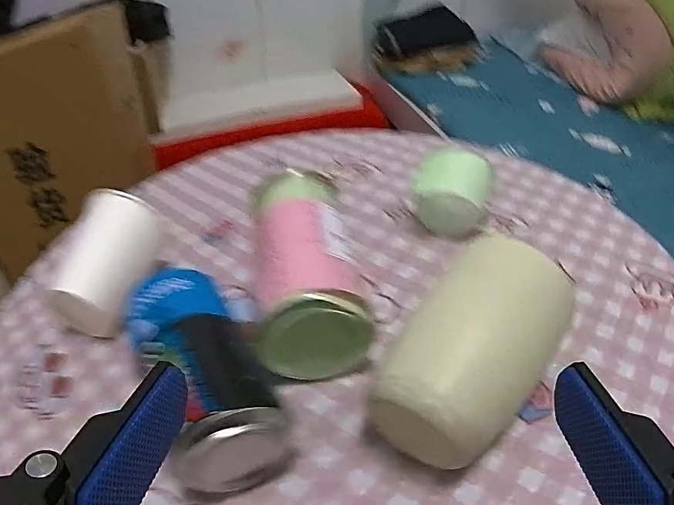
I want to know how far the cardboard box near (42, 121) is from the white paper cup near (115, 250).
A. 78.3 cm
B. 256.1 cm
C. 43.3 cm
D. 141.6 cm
A. 78.3 cm
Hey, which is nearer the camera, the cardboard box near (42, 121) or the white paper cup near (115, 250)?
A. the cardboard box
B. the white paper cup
B. the white paper cup
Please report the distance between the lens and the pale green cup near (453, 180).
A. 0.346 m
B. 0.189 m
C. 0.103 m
A. 0.346 m
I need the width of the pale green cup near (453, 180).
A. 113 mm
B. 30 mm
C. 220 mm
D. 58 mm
D. 58 mm
